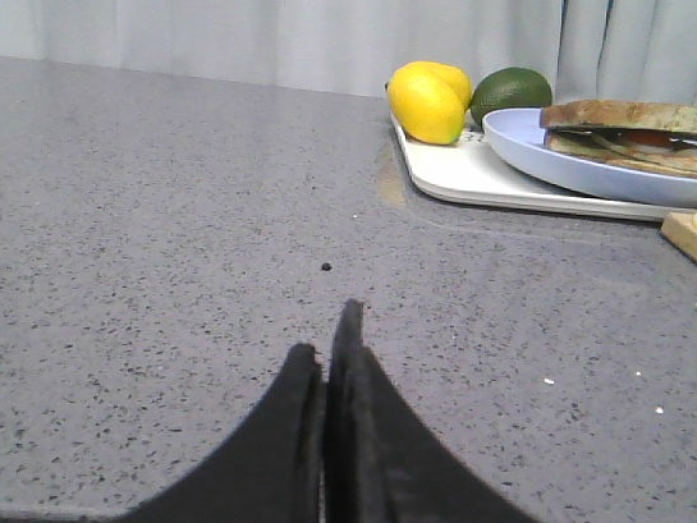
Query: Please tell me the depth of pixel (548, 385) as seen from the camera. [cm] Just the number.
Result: 26.3
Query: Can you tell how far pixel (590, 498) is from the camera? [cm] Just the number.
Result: 21.0
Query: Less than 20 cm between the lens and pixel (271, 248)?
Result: No.
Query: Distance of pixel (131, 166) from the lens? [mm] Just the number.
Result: 443
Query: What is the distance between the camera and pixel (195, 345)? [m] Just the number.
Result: 0.259
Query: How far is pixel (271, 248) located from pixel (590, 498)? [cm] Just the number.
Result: 20.4
